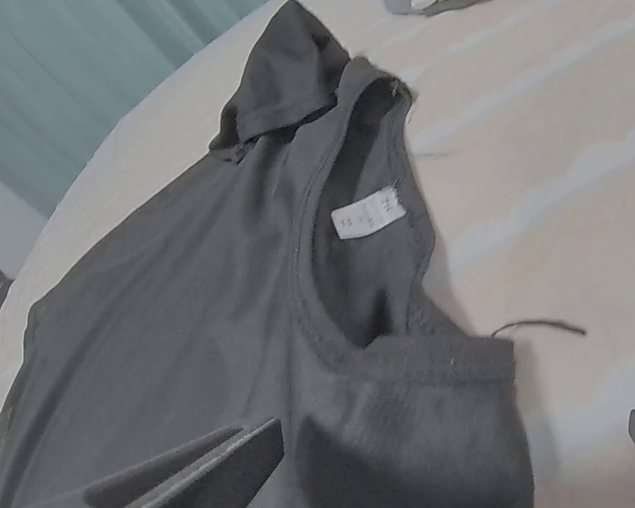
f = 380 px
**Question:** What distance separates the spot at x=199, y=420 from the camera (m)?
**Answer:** Approx. 0.176 meters

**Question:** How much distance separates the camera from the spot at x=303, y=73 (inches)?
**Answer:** Approx. 10.3 inches

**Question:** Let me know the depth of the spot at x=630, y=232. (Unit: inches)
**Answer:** Approx. 3.6 inches

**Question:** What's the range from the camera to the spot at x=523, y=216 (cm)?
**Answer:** Approx. 12.0 centimeters

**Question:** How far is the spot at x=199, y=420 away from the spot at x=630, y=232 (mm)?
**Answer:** Approx. 192 millimeters

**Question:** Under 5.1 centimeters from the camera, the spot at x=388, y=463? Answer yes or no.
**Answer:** No

